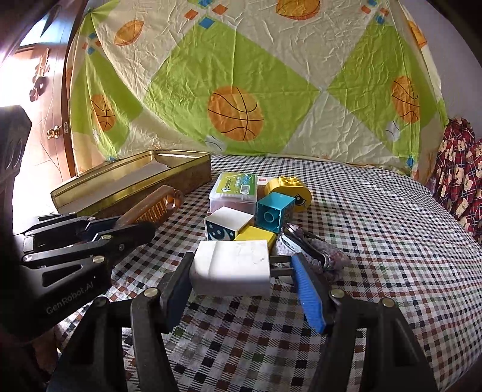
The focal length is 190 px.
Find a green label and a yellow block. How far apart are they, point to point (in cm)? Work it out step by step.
Green label: pixel (233, 183), depth ≈ 22.2 cm
Yellow block: pixel (250, 233), depth ≈ 15.7 cm
Difference across the image ≈ 5.4 cm
Depth difference = 22.2 − 15.7 = 6.5 cm
Straight-line distance = √(difference across the image² + depth difference²) = √(5.4² + 6.5²) = 8.5 cm
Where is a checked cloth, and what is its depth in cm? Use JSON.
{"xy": [251, 340], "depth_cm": 9.7}
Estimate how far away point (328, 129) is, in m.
0.43
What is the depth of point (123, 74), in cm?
40.3
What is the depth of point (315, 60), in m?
0.35
